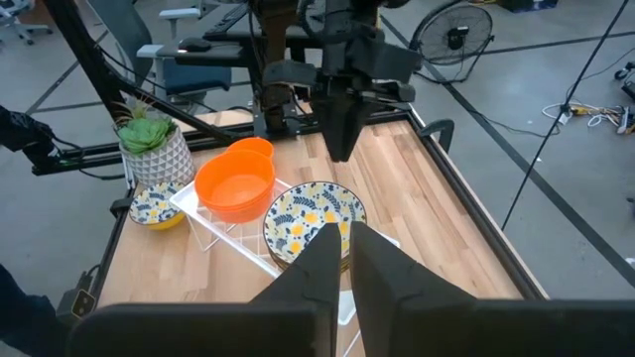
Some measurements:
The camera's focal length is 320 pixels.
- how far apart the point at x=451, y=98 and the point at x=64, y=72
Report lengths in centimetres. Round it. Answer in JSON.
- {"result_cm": 381}
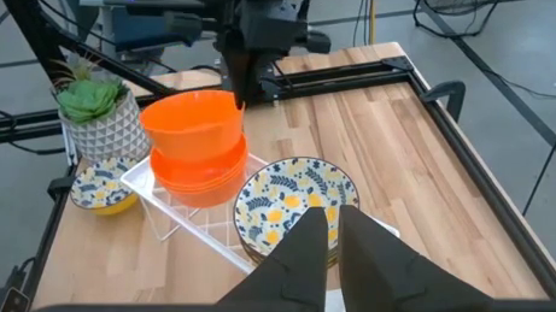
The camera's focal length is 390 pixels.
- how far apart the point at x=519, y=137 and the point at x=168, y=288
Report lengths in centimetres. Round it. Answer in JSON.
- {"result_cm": 197}
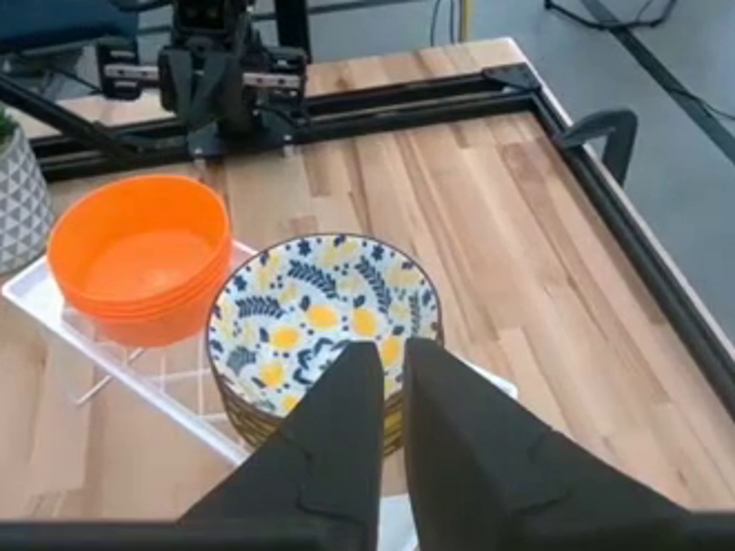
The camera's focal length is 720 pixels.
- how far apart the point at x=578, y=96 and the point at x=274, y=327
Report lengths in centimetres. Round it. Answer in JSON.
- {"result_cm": 229}
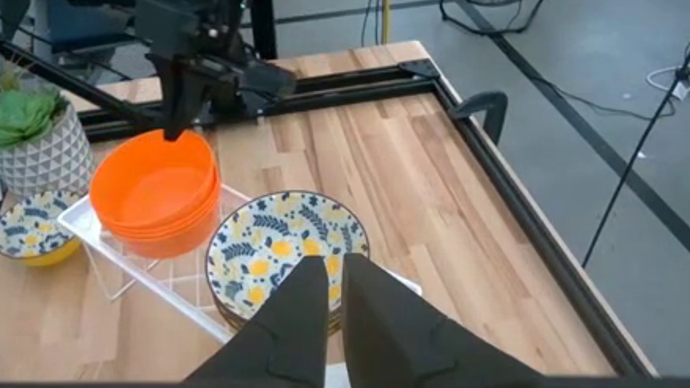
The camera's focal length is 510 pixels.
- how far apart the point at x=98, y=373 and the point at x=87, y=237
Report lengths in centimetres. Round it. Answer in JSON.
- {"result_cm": 17}
